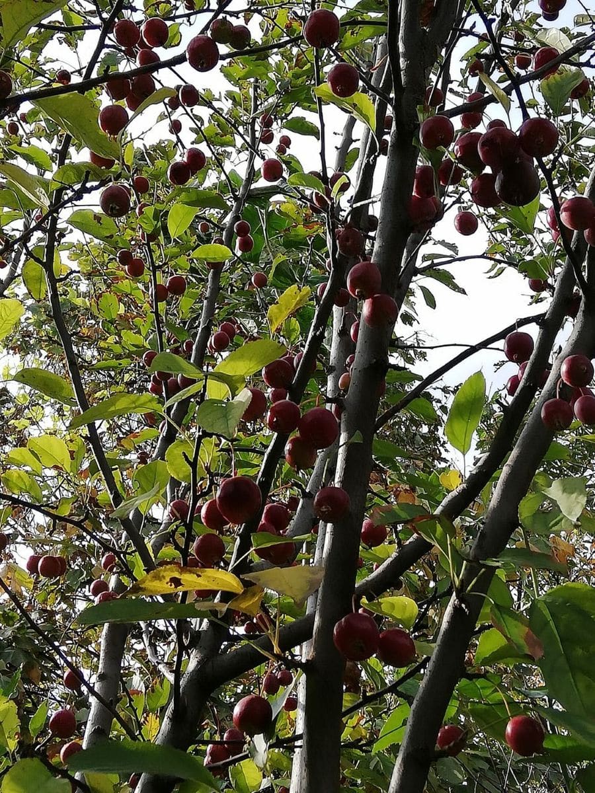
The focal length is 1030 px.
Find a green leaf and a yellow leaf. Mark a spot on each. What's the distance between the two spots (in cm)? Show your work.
Green leaf: at (138, 612), depth ~ 57.9 cm
Yellow leaf: at (184, 580), depth ~ 58.2 cm
Offset across the image ~ 3.1 cm
Depth offset = 58.2 - 57.9 = 0.3 cm
Distance = sqrt(offset across the image**2 + depth offset**2) = sqrt(3.1**2 + 0.3**2) = 3.1 cm
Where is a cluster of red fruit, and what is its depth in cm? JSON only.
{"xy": [372, 641], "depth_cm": 64.3}
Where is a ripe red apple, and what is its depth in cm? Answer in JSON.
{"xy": [356, 637], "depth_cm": 64.2}
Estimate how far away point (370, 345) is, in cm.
77.0
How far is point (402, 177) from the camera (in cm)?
78.1
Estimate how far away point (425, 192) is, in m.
0.817
